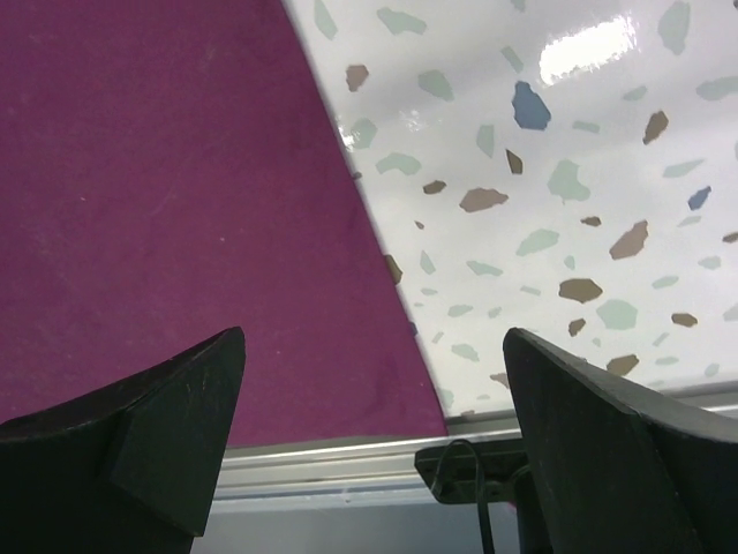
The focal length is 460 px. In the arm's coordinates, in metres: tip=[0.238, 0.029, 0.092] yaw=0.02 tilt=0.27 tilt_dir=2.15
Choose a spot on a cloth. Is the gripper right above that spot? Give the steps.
Cloth: pixel (173, 173)
Spot straight below the gripper: (402, 212)
Gap right in the image ≈ -0.112 m
Gap up in the image ≈ 0.015 m
Image right, in the arm's axes = (cos(yaw), sin(yaw)) = (cos(0.02), sin(0.02)) = (1.000, 0.020)
Image up, in the arm's axes = (-sin(yaw), cos(yaw)) = (-0.020, 1.000)
Move = gap right × image right + gap up × image up = -0.112 × (1.000, 0.020) + 0.015 × (-0.020, 1.000) = (-0.112, 0.013) m
New position = tip + move = (0.238, 0.029) + (-0.112, 0.013) = (0.126, 0.042) m
Length of the move = √((-0.112)² + 0.013²) = 0.113 m
Lined up (within 0.02 m)? 0.113 ≥ 0.02, so no
